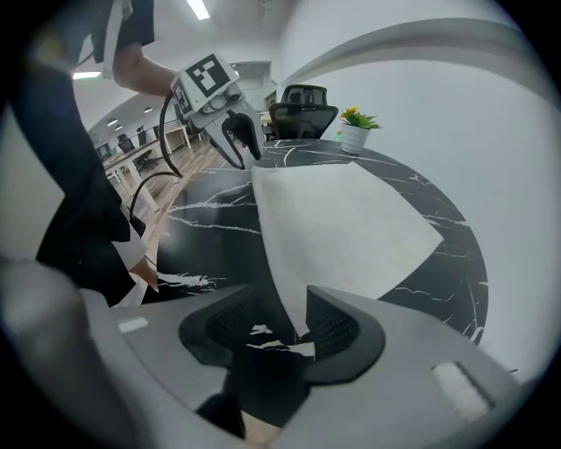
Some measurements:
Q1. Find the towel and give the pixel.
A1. x=341, y=218

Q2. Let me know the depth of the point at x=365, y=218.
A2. It's about 19.2 cm away.

